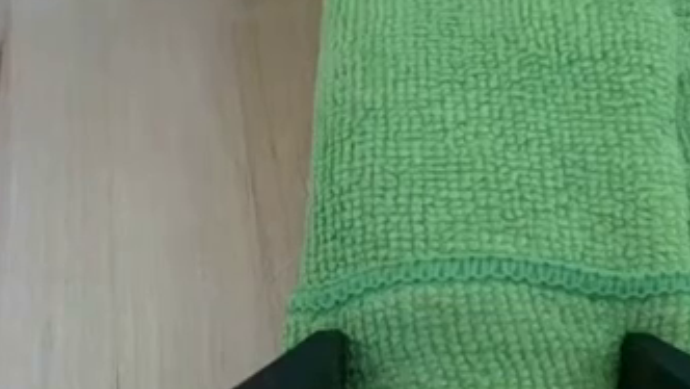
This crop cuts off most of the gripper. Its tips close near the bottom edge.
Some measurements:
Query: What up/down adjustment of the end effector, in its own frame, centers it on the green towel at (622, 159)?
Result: Up 2.9 centimetres.
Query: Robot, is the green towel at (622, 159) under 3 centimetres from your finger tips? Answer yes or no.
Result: No.
